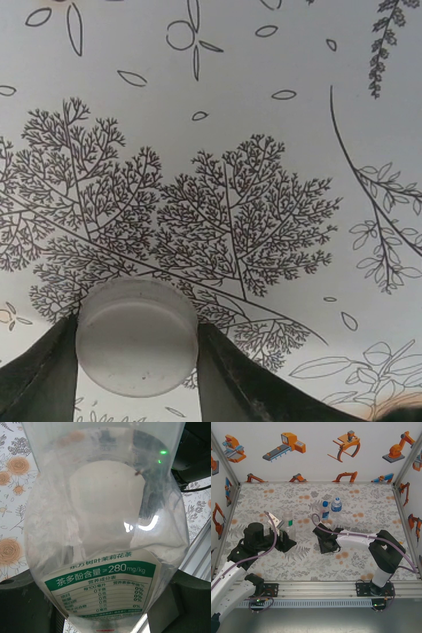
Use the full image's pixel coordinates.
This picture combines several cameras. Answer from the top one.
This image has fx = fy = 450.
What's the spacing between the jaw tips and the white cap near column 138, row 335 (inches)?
0.5 in
